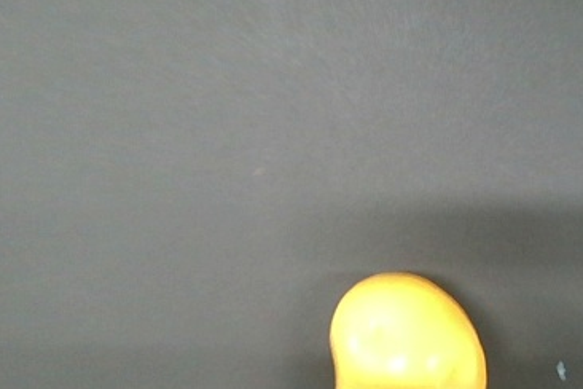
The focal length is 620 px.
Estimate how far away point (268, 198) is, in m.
0.29
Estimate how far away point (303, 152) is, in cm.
28.0
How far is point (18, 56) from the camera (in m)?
0.28
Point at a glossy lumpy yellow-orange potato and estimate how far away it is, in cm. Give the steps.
Position in the image: (406, 351)
Opposite edges: (335, 386), (485, 373)
Apparent span = sqrt((485 - 335)**2 + (386 - 373)**2) = 151 px
Physical span ~ 6.3 cm
Depth = focal length * physical span / apparent span = 620 * 6.3 / 151 = 25.9 cm
